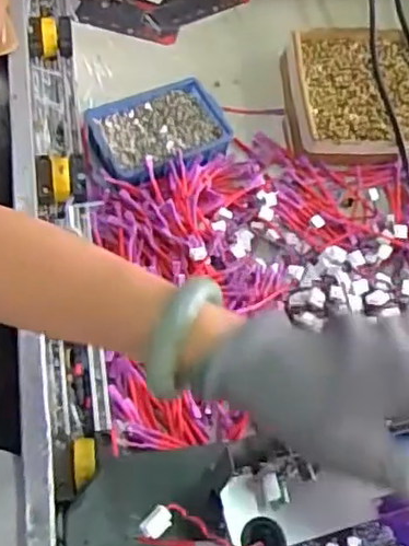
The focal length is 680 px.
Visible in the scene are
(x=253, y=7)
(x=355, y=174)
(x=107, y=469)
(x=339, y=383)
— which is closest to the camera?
(x=339, y=383)

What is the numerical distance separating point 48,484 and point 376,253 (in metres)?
0.418

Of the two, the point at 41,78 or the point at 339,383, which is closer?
the point at 339,383

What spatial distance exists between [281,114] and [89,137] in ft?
0.840

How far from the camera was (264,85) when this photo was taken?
87.3 centimetres

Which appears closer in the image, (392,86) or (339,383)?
(339,383)

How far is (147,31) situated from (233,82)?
143 millimetres

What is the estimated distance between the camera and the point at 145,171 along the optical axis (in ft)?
2.395

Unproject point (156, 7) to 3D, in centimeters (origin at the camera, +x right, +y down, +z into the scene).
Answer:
(-6.6, -37.1, 92.2)

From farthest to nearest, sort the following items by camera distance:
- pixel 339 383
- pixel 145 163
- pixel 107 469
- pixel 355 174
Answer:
pixel 355 174, pixel 145 163, pixel 107 469, pixel 339 383

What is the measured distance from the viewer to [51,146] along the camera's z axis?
29.56 inches

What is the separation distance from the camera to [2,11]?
732 mm

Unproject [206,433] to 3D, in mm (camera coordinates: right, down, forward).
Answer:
(0, 145, 637)

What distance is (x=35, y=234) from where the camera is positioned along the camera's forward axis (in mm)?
406

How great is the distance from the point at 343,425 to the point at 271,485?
79 millimetres

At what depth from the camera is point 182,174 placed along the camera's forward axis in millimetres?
743

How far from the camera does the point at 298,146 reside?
80.0cm

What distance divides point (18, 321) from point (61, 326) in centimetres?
2.9

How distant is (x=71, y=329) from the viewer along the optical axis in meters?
0.408

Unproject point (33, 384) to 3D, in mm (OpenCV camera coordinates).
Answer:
(-142, 91, 565)

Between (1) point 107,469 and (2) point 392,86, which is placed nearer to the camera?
(1) point 107,469

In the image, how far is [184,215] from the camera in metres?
0.719

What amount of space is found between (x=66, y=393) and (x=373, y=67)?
1.842 ft
